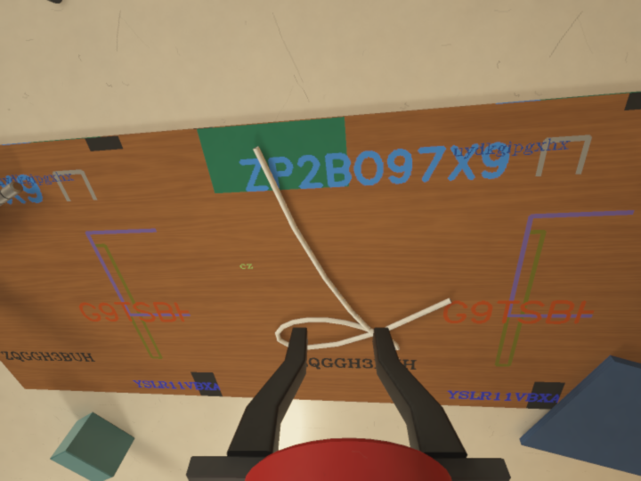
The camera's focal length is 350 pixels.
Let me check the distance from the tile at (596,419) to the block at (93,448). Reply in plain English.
Just about 39.8cm.
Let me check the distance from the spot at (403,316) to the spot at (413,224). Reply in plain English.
Just about 6.5cm.
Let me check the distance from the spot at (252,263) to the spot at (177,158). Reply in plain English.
Just about 7.0cm.
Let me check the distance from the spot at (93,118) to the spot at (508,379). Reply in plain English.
Just about 29.0cm.
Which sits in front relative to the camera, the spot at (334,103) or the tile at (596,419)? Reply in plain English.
the spot at (334,103)
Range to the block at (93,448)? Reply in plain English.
30.9cm, roughly.
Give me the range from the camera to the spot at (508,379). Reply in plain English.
The depth is 23.6cm.
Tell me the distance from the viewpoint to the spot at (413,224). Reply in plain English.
Somewhere near 18.3cm.
